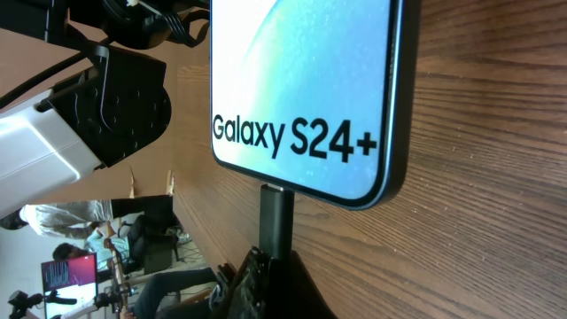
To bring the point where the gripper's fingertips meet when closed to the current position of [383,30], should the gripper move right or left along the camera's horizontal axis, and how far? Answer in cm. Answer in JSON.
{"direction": "right", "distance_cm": 1.9}

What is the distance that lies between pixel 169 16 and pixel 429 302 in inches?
11.07

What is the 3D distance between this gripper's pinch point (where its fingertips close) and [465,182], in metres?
0.172

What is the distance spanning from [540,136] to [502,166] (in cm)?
2.6

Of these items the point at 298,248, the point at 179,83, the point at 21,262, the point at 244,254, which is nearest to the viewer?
the point at 298,248

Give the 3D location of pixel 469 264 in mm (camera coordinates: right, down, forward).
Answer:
(135, 76, 203)

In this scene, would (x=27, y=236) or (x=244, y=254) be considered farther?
(x=27, y=236)

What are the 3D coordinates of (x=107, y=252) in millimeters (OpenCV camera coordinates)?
(-1923, 1050, 3161)

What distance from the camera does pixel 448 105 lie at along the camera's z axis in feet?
0.694

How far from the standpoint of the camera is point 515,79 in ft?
0.588

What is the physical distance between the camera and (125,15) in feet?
0.607

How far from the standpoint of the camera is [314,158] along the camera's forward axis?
68 millimetres

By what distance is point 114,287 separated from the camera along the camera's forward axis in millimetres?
2759

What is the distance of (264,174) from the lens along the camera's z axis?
8.4 cm

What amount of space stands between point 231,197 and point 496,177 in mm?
416

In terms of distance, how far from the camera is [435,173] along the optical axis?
22.2cm

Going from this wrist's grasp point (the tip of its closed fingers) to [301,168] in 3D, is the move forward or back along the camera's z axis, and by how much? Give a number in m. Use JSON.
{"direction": "back", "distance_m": 0.023}

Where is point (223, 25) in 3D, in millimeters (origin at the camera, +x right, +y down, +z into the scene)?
(-19, -44, 94)

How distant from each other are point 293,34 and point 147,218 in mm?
4264

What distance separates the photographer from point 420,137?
0.231 meters

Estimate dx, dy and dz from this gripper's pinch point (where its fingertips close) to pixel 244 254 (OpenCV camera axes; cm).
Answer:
(-6.2, 13.1, 39.9)

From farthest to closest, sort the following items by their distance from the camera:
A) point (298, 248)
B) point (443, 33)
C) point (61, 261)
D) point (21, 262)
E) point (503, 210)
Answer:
point (21, 262)
point (61, 261)
point (298, 248)
point (443, 33)
point (503, 210)

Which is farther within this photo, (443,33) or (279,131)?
(443,33)

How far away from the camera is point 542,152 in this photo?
0.170 meters

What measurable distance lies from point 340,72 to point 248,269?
54 millimetres

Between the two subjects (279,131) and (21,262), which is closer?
(279,131)

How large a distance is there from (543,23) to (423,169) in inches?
4.51
